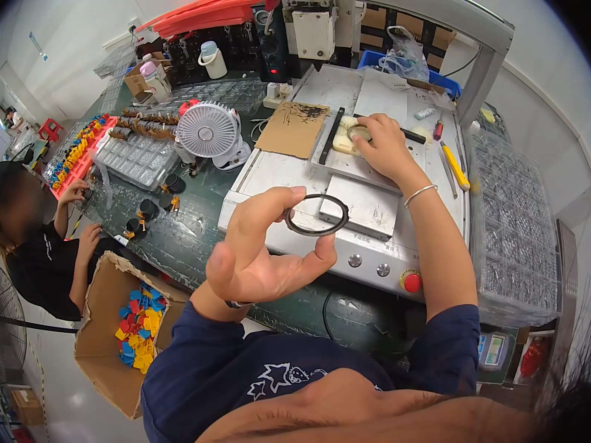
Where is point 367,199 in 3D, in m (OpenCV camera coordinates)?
(0.115, -0.035, 0.352)

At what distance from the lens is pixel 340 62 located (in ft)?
2.267

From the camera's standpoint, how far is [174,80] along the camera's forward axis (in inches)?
33.18

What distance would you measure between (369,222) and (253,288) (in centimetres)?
24.9

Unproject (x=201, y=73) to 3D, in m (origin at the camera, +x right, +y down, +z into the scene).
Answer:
(-0.411, -0.682, 0.806)

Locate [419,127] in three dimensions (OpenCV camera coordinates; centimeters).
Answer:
(29.8, -22.4, 44.8)

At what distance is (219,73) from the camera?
816mm

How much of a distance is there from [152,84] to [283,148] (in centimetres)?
74.7

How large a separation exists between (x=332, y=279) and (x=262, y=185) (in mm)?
238

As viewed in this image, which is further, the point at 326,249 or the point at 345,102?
the point at 345,102

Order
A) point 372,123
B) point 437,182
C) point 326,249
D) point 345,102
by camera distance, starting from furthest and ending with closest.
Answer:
point 345,102, point 437,182, point 372,123, point 326,249

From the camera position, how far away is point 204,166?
0.597 meters

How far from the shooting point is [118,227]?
0.552m

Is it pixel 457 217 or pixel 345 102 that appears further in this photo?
pixel 345 102

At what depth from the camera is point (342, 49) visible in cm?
65.0

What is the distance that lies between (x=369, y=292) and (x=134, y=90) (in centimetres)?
133.8

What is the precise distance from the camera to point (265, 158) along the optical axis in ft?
1.395

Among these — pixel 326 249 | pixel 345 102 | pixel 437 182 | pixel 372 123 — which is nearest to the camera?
pixel 326 249

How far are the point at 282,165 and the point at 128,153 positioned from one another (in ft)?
2.065

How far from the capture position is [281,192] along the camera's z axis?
0.464ft

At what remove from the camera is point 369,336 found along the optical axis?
418 mm

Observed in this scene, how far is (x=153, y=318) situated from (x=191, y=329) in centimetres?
43.1
